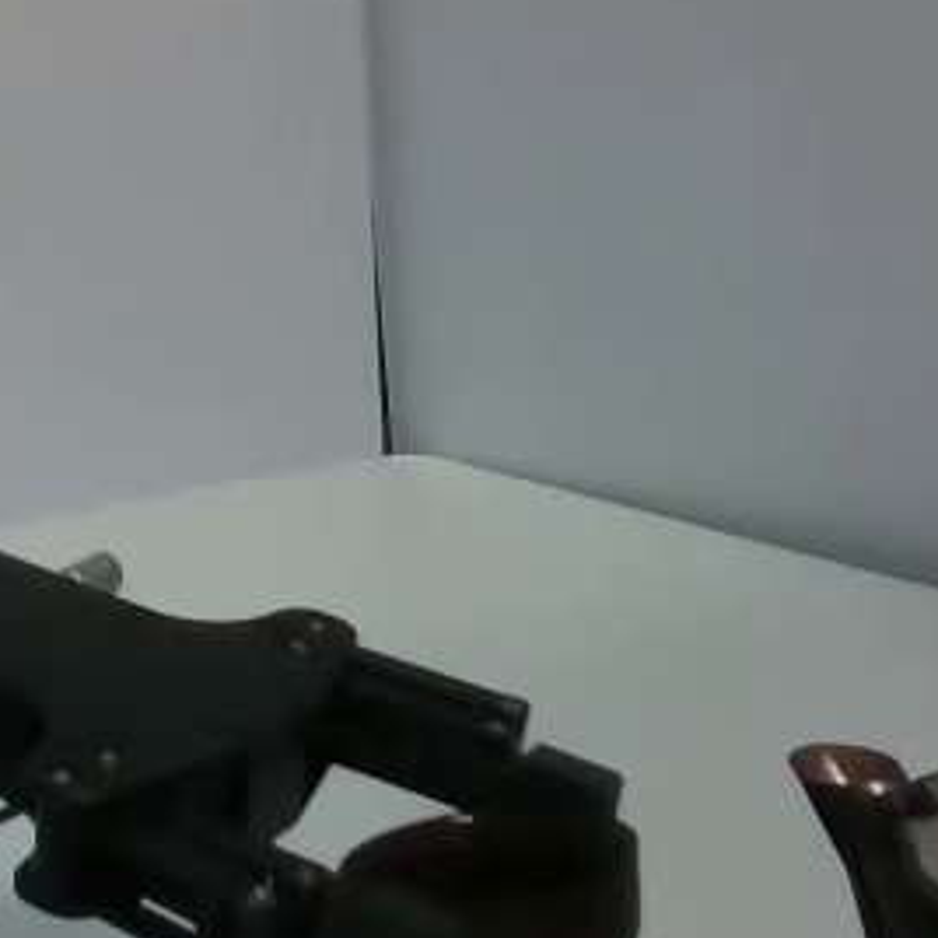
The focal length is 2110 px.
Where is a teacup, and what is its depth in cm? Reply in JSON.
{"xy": [495, 911], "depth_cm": 32.9}
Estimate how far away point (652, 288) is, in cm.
84.0
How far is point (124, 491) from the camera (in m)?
0.958
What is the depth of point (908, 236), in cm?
72.4
